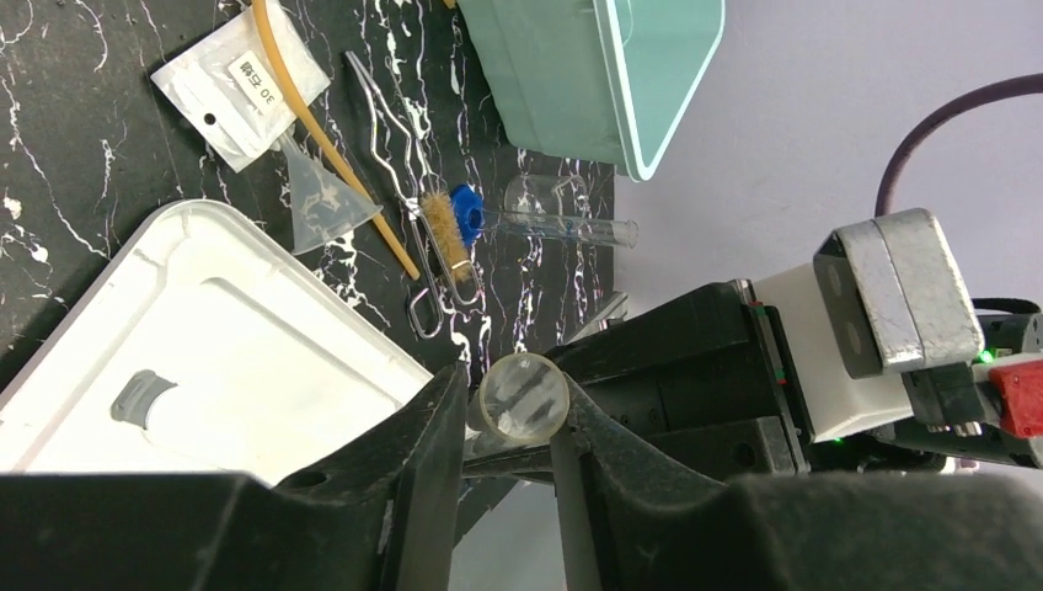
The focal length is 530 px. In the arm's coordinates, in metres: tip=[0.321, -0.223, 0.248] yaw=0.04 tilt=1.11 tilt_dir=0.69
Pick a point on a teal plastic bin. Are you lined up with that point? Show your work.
Teal plastic bin: pixel (595, 64)
Where the gripper would land if it went straight down: (126, 263)
Error right in the image ≈ 0.282 m
Error up in the image ≈ 0.111 m
Image right, in the arm's axes = (cos(yaw), sin(yaw)) = (cos(0.04), sin(0.04)) = (0.999, 0.040)
Image up, in the arm's axes = (-sin(yaw), cos(yaw)) = (-0.040, 0.999)
Move = error right × image right + error up × image up = 0.282 × (0.999, 0.040) + 0.111 × (-0.040, 0.999) = (0.277, 0.122) m
Goal = tip + move = (0.321, -0.223) + (0.277, 0.122) = (0.598, -0.101) m
Length of the move = √(0.277² + 0.122²) = 0.303 m
Lined up (within 0.02 m)? 0.303 ≥ 0.02, so no
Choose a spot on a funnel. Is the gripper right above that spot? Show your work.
Funnel: pixel (331, 209)
Where the gripper would land if it went straight down: (126, 263)
Error right in the image ≈ 0.122 m
Error up in the image ≈ 0.012 m
Image right, in the arm's axes = (cos(yaw), sin(yaw)) = (cos(0.04), sin(0.04)) = (0.999, 0.040)
Image up, in the arm's axes = (-sin(yaw), cos(yaw)) = (-0.040, 0.999)
Move = error right × image right + error up × image up = 0.122 × (0.999, 0.040) + 0.012 × (-0.040, 0.999) = (0.121, 0.017) m
Goal = tip + move = (0.321, -0.223) + (0.121, 0.017) = (0.442, -0.206) m
Length of the move = √(0.121² + 0.017²) = 0.122 m
Lined up (within 0.02 m)? 0.122 ≥ 0.02, so no
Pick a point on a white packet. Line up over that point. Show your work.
White packet: pixel (215, 80)
Where the gripper would land if it went straight down: (126, 263)
Error right in the image ≈ 0.058 m
Error up in the image ≈ 0.088 m
Image right, in the arm's axes = (cos(yaw), sin(yaw)) = (cos(0.04), sin(0.04)) = (0.999, 0.040)
Image up, in the arm's axes = (-sin(yaw), cos(yaw)) = (-0.040, 0.999)
Move = error right × image right + error up × image up = 0.058 × (0.999, 0.040) + 0.088 × (-0.040, 0.999) = (0.054, 0.090) m
Goal = tip + move = (0.321, -0.223) + (0.054, 0.090) = (0.375, -0.133) m
Length of the move = √(0.054² + 0.090²) = 0.105 m
Lined up already (within 0.02 m)? 0.105 ≥ 0.02, so no
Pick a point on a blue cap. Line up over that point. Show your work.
Blue cap: pixel (465, 200)
Where the gripper would land if it went straight down: (126, 263)
Error right in the image ≈ 0.276 m
Error up in the image ≈ 0.003 m
Image right, in the arm's axes = (cos(yaw), sin(yaw)) = (cos(0.04), sin(0.04)) = (0.999, 0.040)
Image up, in the arm's axes = (-sin(yaw), cos(yaw)) = (-0.040, 0.999)
Move = error right × image right + error up × image up = 0.276 × (0.999, 0.040) + 0.003 × (-0.040, 0.999) = (0.276, 0.014) m
Goal = tip + move = (0.321, -0.223) + (0.276, 0.014) = (0.597, -0.209) m
Length of the move = √(0.276² + 0.014²) = 0.276 m
Lined up already (within 0.02 m)? 0.276 ≥ 0.02, so no
